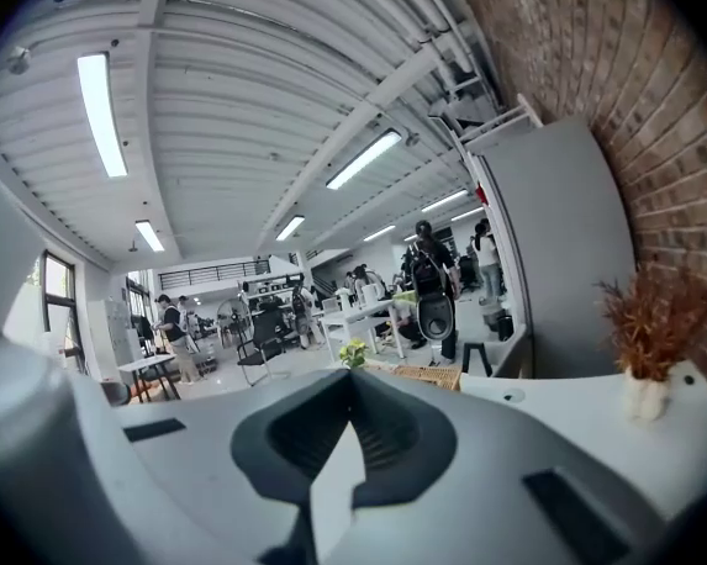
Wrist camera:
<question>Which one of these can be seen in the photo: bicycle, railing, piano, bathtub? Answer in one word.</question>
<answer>Railing</answer>
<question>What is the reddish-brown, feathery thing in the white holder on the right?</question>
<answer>It is a bunch of dried plants in a small white vase or pot.</answer>
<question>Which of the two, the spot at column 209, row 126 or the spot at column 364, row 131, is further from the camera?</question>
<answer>the spot at column 364, row 131</answer>
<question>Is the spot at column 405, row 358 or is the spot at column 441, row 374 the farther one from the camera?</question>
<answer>the spot at column 405, row 358</answer>
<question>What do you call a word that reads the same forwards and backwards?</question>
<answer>A palindrome</answer>
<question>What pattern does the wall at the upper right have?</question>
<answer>Rows of brown bricks</answer>
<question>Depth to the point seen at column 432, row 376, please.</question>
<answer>43 cm</answer>
